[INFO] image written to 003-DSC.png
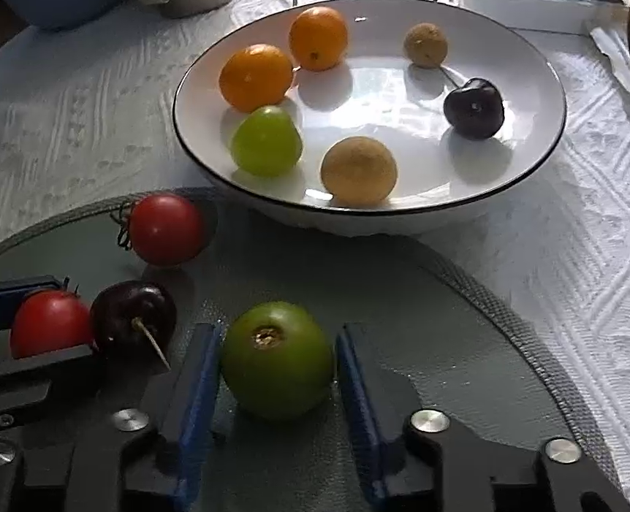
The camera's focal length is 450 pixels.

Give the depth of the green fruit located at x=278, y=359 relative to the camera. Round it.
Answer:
Roughly 11 centimeters.
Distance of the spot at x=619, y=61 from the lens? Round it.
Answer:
Roughly 20 centimeters.
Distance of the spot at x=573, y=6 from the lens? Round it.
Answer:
I'd say 24 centimeters.
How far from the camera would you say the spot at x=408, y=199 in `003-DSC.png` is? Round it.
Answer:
Approximately 17 centimeters.
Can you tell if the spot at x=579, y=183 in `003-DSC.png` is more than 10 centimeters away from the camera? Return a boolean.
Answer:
True
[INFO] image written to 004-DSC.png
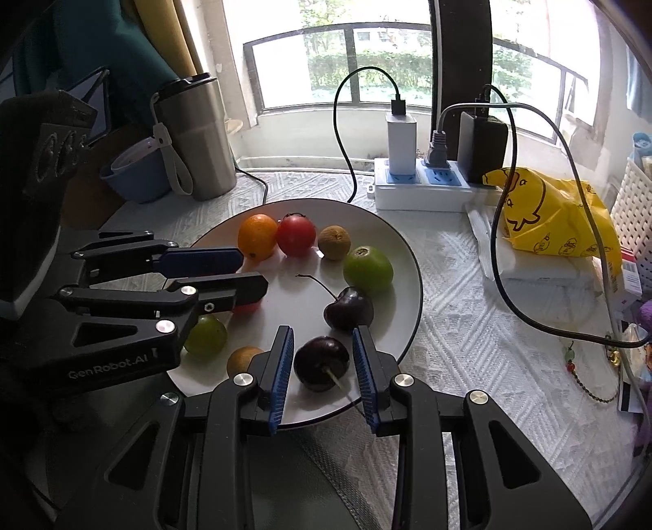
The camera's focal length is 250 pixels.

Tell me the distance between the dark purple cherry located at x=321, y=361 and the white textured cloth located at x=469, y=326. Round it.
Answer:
Just about 10 centimeters.
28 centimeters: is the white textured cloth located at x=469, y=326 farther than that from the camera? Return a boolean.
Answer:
False
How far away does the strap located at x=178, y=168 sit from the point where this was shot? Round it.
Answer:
Maybe 25 centimeters.
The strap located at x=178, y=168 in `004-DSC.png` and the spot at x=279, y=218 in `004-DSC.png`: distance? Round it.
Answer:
About 16 centimeters.
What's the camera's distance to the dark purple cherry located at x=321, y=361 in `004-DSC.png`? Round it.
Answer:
It's roughly 11 centimeters from the lens.
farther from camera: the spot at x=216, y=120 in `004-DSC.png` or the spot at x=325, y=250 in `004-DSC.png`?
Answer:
Probably the spot at x=216, y=120 in `004-DSC.png`.
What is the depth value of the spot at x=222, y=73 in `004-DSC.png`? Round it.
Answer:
Roughly 131 centimeters.
